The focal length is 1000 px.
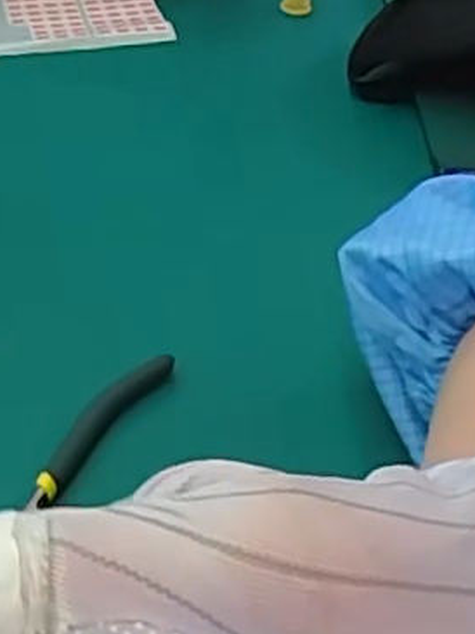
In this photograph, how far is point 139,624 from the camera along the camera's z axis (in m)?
0.129

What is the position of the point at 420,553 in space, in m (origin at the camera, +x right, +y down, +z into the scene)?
(0.026, 0.034, 0.145)

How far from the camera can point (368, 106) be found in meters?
0.608

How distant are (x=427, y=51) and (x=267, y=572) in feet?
1.581

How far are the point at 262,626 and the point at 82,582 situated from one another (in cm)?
2.5

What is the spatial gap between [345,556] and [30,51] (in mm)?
545

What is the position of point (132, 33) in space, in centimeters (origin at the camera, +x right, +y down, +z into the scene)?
(-6.8, -18.4, 64.8)

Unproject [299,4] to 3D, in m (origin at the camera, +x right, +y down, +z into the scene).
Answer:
(0.042, -0.214, 0.678)

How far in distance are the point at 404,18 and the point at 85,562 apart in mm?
494

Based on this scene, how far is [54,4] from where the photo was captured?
67.0 cm

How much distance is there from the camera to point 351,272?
1.198 ft

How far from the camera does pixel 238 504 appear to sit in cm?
14.0

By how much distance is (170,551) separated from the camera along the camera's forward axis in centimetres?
13.3

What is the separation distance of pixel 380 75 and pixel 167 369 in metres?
0.261

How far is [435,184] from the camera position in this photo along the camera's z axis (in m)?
0.353

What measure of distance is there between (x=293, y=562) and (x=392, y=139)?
50.3 centimetres

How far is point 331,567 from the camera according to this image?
136 mm

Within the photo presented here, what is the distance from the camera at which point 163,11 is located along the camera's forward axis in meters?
0.670
